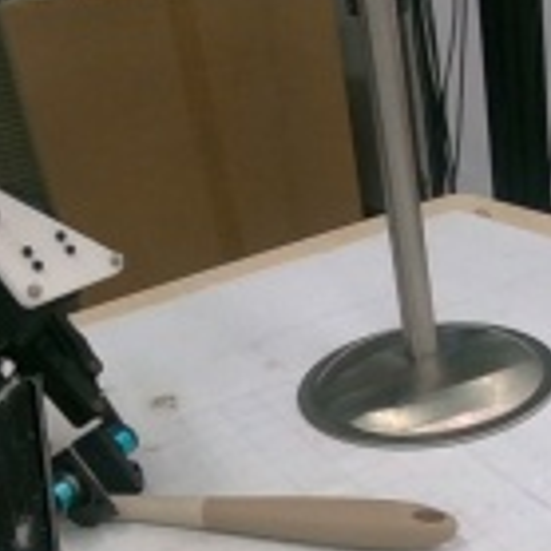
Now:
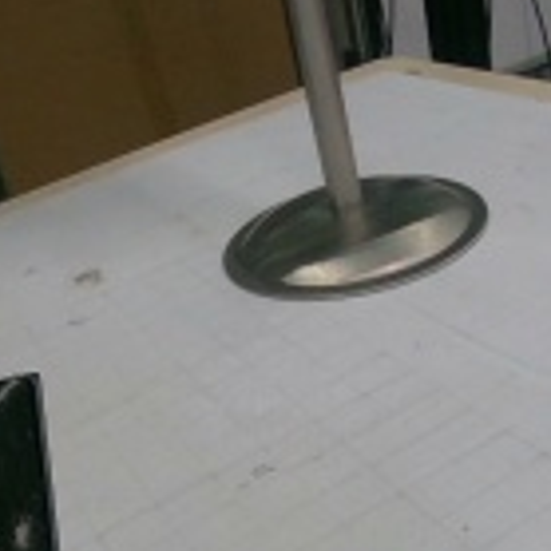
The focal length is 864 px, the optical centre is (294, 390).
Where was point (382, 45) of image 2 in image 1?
[446, 171]
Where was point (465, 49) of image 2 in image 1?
[527, 180]
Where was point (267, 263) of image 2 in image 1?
[340, 404]
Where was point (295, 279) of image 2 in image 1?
[367, 424]
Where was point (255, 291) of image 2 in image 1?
[328, 433]
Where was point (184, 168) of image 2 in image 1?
[259, 294]
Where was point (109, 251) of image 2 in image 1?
[184, 375]
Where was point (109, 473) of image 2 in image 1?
out of view
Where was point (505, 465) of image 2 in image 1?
out of view
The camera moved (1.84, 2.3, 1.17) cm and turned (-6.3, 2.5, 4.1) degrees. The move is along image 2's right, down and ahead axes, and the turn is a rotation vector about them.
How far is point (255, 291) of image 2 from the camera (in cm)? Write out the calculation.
In image 1: (328, 433)
Lens distortion: small
Corrected for the turn = (328, 433) rotated by (6.3, -2.5, -4.1) degrees = (290, 337)
Shift in y = 337 − 291 = 46 px
Pixels from centre = 337 − 390 = -53 px
Depth = (focal length × move down − pixels from centre × move ahead) / shift = (864 × 2.3 − (-53) × 1.17) / 46 = (1987.2 − (-62.01)) / 46 = 2049.21 / 46 = 44.5 cm
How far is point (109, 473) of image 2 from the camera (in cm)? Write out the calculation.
In image 1: out of view, so can't triangulate
Estimated depth ≈ 34.4 cm
